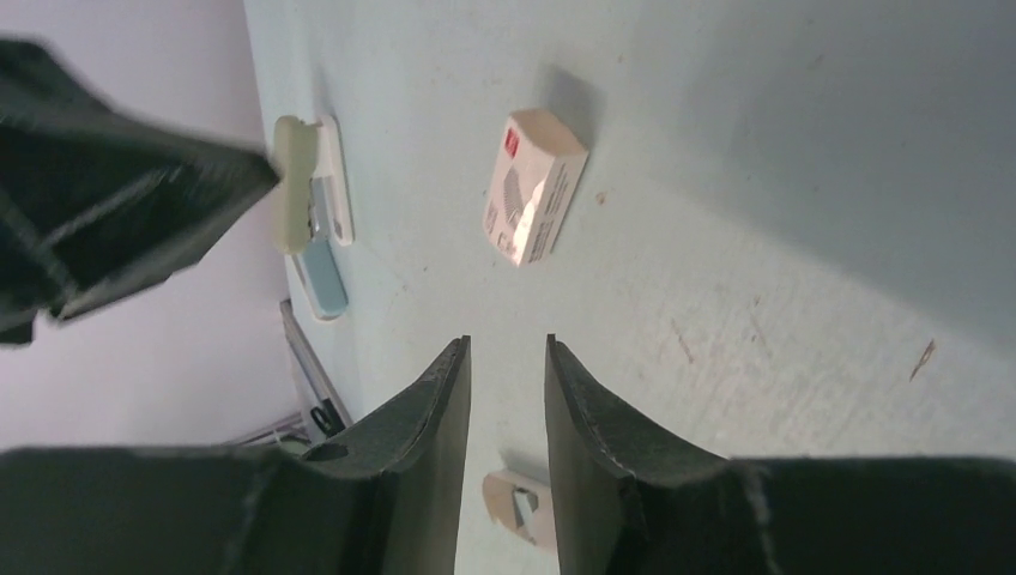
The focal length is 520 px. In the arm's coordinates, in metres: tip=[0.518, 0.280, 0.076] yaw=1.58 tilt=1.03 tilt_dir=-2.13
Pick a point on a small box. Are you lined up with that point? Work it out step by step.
Small box: at (540, 152)
Where the gripper would land, going straight down: (645, 296)
Offset right in the picture ≈ -0.034 m
Offset up in the picture ≈ 0.047 m
Picture right, in the arm's axes = (cos(yaw), sin(yaw)) = (cos(1.58), sin(1.58)) = (-0.009, 1.000)
Picture up, in the arm's axes = (-sin(yaw), cos(yaw)) = (-1.000, -0.009)
Move = offset right × picture right + offset up × picture up = -0.034 × (-0.009, 1.000) + 0.047 × (-1.000, -0.009) = (-0.047, -0.034) m
Goal = tip + move = (0.518, 0.280) + (-0.047, -0.034) = (0.471, 0.246) m
Length of the move = √((-0.047)² + (-0.034)²) = 0.058 m
Lined up (within 0.02 m)? 0.058 ≥ 0.02, so no
